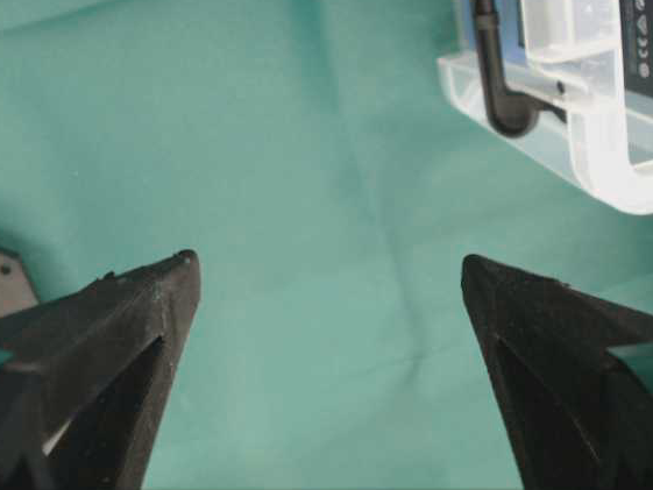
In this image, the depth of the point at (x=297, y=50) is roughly 36.8 cm.
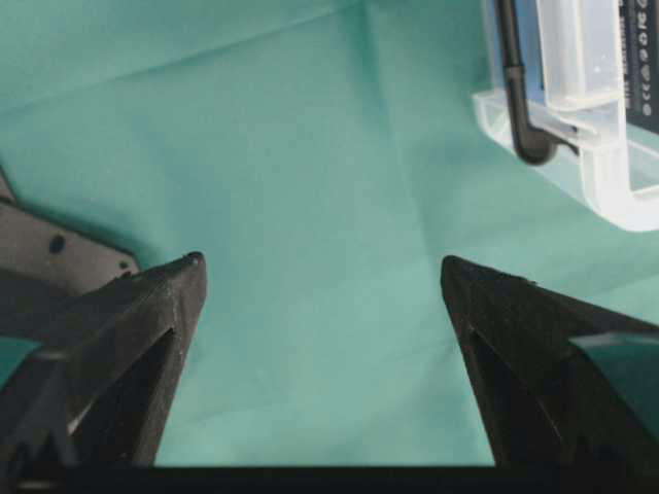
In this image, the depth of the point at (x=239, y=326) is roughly 44.5 cm.
